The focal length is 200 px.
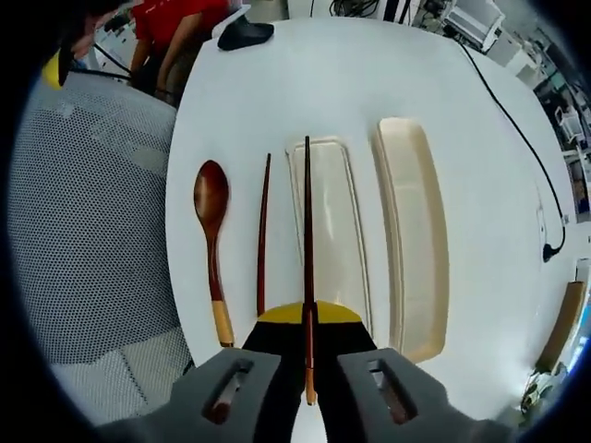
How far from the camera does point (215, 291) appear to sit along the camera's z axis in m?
0.159

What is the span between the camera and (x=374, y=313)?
0.155 metres

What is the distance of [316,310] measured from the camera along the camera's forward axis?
95mm

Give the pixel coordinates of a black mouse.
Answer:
(244, 34)

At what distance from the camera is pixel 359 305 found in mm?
157

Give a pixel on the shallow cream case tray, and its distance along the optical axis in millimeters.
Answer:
[332,242], 167 millimeters

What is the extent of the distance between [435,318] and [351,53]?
13.78 inches

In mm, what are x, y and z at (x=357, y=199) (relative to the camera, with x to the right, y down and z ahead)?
(48, -15, 172)

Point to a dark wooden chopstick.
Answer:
(307,221)

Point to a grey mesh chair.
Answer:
(92, 212)

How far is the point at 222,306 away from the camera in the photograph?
0.515ft

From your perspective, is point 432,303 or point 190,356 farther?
point 190,356

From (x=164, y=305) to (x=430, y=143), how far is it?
1.209ft

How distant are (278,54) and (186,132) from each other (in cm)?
17.2

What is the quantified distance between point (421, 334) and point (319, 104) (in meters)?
0.269

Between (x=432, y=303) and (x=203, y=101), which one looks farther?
(x=203, y=101)

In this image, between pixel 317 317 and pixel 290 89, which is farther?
pixel 290 89

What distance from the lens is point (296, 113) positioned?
19.1cm

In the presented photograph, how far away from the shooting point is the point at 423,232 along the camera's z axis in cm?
15.9

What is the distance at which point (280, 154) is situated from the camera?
0.183 m

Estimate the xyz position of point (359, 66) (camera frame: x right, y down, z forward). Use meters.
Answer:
(0.074, -0.204, 0.202)

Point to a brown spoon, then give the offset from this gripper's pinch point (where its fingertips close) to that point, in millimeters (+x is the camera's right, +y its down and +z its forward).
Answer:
(211, 221), offset (-98, -50, 39)
